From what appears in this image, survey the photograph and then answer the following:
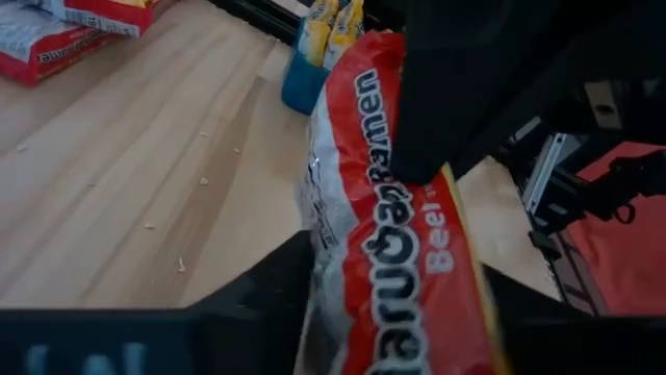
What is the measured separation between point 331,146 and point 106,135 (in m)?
0.26

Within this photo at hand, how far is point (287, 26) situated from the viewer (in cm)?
52.1

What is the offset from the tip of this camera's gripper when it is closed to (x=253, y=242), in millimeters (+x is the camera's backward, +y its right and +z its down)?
(-168, -77, 23)

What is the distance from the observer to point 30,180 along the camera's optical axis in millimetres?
224

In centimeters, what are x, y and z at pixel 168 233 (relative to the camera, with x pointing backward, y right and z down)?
(-24.8, -12.3, 3.2)

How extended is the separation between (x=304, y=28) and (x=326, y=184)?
1.096ft

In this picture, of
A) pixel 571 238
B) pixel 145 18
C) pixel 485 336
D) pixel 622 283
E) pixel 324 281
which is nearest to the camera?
pixel 485 336

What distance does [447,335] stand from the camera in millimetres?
67

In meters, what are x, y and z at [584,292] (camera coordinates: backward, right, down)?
(-2.334, 1.745, 0.711)

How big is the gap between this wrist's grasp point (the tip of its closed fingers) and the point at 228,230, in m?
0.19

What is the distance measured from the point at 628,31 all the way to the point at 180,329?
12.6 cm

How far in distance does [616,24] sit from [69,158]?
31.4 centimetres

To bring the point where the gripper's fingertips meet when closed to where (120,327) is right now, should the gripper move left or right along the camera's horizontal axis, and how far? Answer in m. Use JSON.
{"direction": "left", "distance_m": 0.032}

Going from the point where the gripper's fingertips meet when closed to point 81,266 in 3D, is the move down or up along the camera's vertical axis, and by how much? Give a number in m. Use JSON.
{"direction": "down", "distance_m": 0.028}

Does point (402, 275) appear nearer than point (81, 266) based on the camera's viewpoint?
Yes

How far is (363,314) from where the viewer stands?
74 millimetres

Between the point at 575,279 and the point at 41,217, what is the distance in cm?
295.4

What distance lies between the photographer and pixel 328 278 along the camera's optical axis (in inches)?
3.29

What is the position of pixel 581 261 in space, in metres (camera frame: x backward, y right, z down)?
(-2.581, 1.905, 0.552)

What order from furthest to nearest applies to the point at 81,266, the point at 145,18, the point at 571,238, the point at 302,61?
the point at 571,238, the point at 302,61, the point at 145,18, the point at 81,266

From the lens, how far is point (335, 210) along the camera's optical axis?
8.9 centimetres

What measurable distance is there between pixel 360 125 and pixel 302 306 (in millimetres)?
52

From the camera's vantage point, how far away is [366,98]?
0.10 m

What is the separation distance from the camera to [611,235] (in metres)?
2.48

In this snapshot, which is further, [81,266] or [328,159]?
[81,266]

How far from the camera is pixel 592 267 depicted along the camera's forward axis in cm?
253.5

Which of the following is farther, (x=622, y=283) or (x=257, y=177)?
(x=622, y=283)
